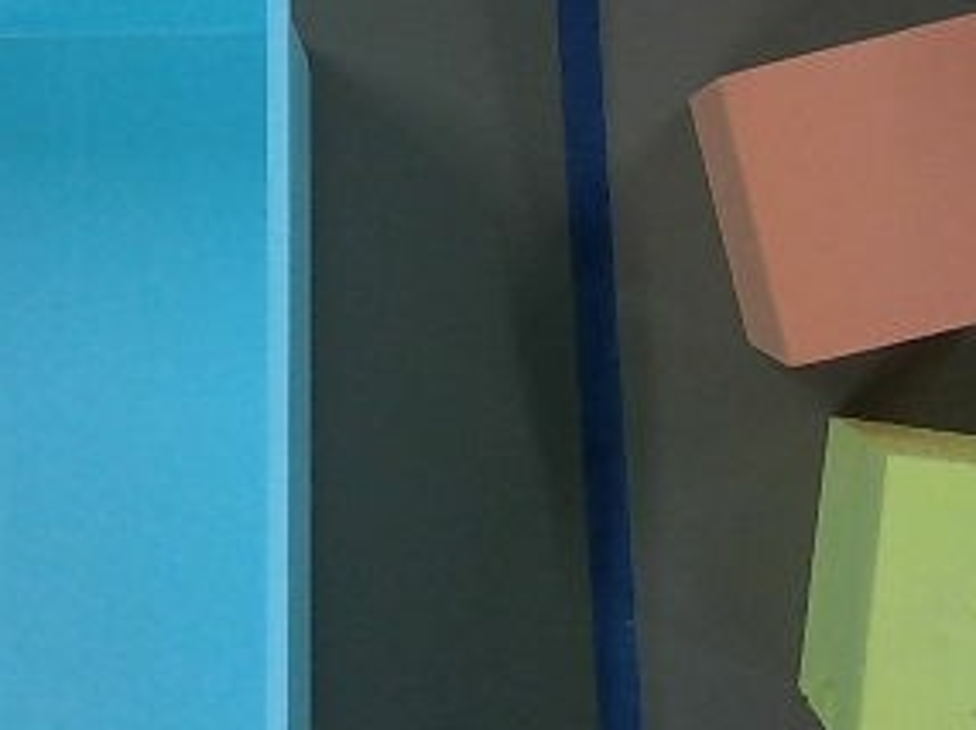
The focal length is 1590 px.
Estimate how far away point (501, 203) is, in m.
0.384
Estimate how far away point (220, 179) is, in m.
0.384
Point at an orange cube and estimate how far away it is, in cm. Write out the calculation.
Location: (885, 176)
Endpoints: (853, 47), (924, 333)
Apparent size = √((924 - 853)² + (333 - 47)²) = 295 px
Actual size ≈ 6.0 cm
Depth = focal length · actual size / apparent size = 1590 · 6.0 / 295 = 32.3 cm
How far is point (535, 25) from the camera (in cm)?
38.6
